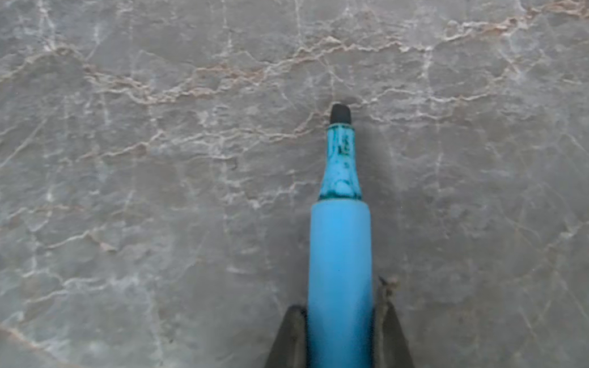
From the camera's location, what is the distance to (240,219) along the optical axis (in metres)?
0.111

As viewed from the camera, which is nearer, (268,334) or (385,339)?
(385,339)

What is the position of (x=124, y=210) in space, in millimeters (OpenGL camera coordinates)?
(-45, -5, -114)

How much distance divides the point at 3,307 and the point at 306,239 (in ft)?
0.262

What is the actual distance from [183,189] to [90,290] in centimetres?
3.3

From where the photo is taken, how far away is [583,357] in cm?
10.2

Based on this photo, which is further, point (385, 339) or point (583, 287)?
point (583, 287)

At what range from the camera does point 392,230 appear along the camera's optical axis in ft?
0.351

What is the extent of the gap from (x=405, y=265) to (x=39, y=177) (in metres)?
0.104

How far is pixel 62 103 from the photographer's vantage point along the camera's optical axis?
0.118m

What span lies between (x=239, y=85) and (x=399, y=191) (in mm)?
55

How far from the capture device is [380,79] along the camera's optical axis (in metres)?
0.110

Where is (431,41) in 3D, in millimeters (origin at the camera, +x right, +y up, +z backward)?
(42, 41, -109)

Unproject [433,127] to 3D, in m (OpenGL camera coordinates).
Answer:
(0.041, 0.015, -0.108)

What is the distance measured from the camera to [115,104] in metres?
0.117

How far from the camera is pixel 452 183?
10.6cm

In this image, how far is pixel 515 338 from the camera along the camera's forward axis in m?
0.103

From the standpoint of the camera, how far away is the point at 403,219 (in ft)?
0.351

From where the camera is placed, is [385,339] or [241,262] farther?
[241,262]

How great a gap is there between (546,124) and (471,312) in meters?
0.054

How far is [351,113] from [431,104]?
24 millimetres
